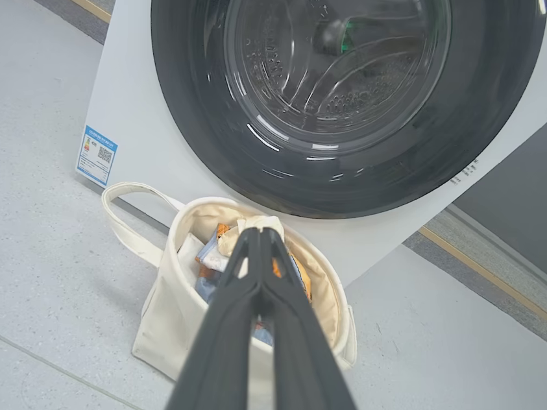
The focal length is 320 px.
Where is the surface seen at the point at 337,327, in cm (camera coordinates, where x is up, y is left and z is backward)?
(-20.2, -10.6, -51.0)

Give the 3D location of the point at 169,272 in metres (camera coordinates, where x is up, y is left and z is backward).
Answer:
(-0.094, 0.143, -0.432)

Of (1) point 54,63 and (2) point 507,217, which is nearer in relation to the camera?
(1) point 54,63

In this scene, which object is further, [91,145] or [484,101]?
[91,145]

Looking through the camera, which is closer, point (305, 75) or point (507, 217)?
point (305, 75)

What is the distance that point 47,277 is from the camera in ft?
1.767

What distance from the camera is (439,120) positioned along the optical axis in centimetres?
47.0

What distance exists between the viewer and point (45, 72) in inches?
37.60

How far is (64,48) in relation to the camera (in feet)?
3.686

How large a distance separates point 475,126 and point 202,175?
467mm

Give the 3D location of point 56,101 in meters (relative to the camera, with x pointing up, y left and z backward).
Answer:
(0.291, 0.607, -0.891)

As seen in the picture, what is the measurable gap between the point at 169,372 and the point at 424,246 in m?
1.273

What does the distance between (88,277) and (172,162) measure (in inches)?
10.60

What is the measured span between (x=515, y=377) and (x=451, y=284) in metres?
0.429

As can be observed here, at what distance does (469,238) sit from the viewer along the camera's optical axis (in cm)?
163.4

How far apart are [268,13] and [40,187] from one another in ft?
1.870

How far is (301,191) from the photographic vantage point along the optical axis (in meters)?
0.565

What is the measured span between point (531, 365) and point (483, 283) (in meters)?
0.394

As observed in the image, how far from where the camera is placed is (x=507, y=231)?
179.3 centimetres

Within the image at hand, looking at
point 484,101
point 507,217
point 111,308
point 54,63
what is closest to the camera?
point 484,101

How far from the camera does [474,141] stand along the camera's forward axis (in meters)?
0.459

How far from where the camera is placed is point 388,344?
919mm

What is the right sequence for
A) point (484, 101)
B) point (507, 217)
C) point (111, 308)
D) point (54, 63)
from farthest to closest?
point (507, 217) > point (54, 63) > point (111, 308) > point (484, 101)
